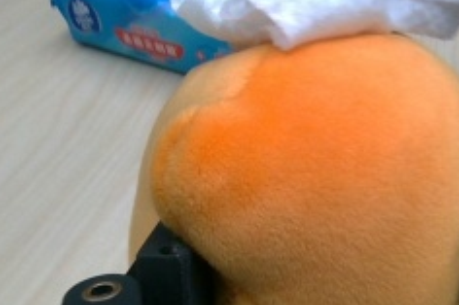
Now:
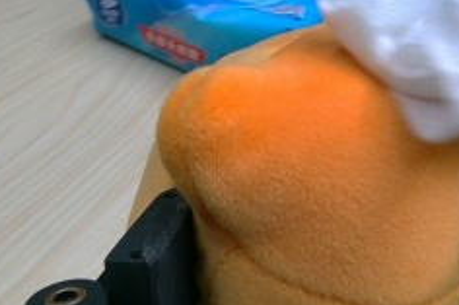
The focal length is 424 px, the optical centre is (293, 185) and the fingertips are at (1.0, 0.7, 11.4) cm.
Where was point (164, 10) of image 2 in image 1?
[136, 11]
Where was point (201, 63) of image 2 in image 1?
[179, 57]
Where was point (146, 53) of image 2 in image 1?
[126, 55]
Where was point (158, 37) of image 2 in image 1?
[135, 38]
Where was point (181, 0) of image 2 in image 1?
out of view
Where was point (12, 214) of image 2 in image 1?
[21, 229]
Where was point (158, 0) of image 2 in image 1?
[128, 2]
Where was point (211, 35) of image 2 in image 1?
[184, 29]
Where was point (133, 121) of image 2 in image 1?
[122, 124]
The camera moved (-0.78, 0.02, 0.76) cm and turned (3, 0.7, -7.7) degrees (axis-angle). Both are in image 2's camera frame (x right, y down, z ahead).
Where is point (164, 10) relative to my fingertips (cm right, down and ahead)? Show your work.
In image 1: (136, 11)
Lens distortion: small
Corrected for the turn = (136, 11) rotated by (-3, -0.7, 7.7) degrees = (156, 16)
Disparity in x = 156 - 164 = -8 px, too small to triangulate
Depth ≈ 28.4 cm
Right of the camera = (x - centre x) * depth / focal length = (164 - 293) * 28.4 / 424 = -8.6 cm
Down from the camera = (y - centre y) * depth / focal length = (10 - 185) * 28.4 / 424 = -11.7 cm
Offset = (right, down, depth) - fingertips = (-8.6, -11.7, 28.4) - (1.0, 0.7, 11.4) = (-9.6, -12.4, 17.0) cm
Would the fingertips close on that exact spot? no
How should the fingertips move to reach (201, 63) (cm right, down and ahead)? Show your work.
In image 1: (179, 57)
Lens distortion: small
Corrected for the turn = (179, 57) rotated by (-3, -0.7, 7.7) degrees = (192, 66)
Disparity in x = 192 - 201 = -9 px, too small to triangulate
Depth ≈ 29.4 cm
Right of the camera = (x - centre x) * depth / focal length = (201 - 293) * 29.4 / 424 = -6.4 cm
Down from the camera = (y - centre y) * depth / focal length = (63 - 185) * 29.4 / 424 = -8.5 cm
Offset = (right, down, depth) - fingertips = (-6.4, -8.5, 29.4) - (1.0, 0.7, 11.4) = (-7.4, -9.2, 18.0) cm
Would the fingertips close on that exact spot? no
